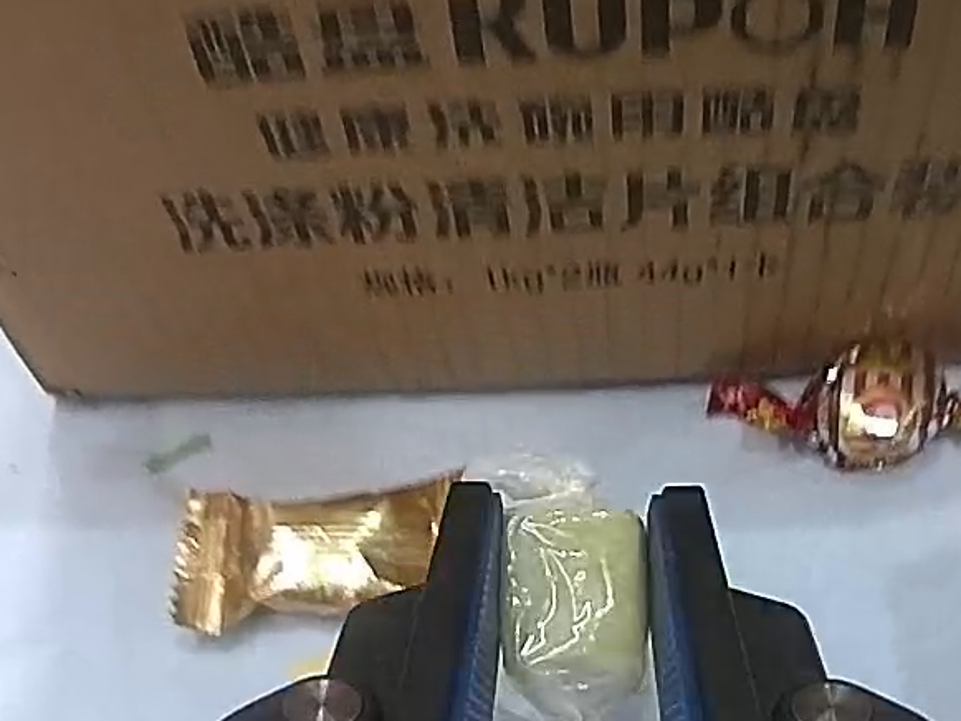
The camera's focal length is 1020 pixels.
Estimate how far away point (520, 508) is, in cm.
12.3
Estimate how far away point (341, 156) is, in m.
0.153
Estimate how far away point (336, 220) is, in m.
0.163
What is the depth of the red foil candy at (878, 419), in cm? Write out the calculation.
Actual size ≈ 2.4 cm
Edge pixels: (858, 345), (891, 466)
Size in the image = √((891 − 858)² + (466 − 345)²) = 125 px
Depth = focal length × actual size / size in the image = 1020 × 2.4 / 125 = 19.6 cm
